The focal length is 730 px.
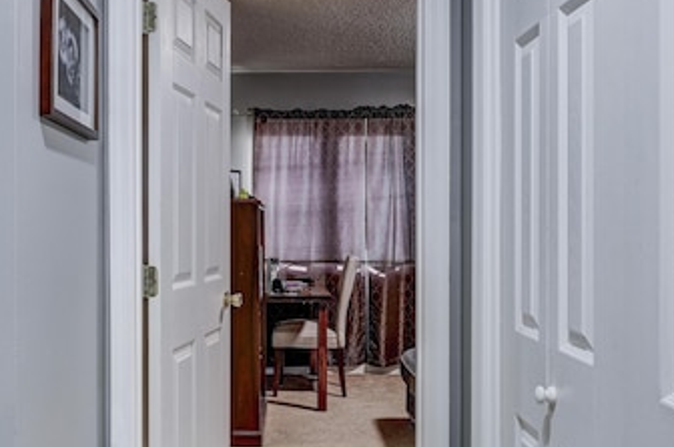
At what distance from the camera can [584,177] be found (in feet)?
4.10

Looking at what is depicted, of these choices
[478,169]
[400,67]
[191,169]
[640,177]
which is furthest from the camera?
[400,67]

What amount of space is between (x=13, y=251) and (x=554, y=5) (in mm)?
1077

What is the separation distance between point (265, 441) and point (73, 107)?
299cm

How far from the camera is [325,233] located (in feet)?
21.1

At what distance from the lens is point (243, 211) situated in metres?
3.95

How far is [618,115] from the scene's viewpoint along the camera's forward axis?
3.71ft

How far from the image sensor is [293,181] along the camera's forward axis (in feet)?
21.1

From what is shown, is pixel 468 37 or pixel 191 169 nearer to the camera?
pixel 468 37

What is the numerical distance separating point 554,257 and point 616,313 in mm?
252

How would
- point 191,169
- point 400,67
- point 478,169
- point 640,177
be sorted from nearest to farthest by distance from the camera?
point 640,177
point 478,169
point 191,169
point 400,67

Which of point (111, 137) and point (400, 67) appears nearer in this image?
point (111, 137)

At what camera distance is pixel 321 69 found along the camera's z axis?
637 cm

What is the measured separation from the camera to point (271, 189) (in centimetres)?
641

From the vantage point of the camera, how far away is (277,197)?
21.0ft

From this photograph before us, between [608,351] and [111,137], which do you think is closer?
[608,351]

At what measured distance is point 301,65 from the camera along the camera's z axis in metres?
6.18

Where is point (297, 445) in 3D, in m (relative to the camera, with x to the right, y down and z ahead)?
(-0.23, 1.25, 4.10)

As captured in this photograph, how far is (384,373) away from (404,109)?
2.29m

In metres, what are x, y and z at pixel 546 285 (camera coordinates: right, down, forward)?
(0.38, 0.12, 1.42)

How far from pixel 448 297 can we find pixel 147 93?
103 cm

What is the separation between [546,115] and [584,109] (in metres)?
0.17

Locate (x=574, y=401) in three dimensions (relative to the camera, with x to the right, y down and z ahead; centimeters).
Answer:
(40, 31, 130)
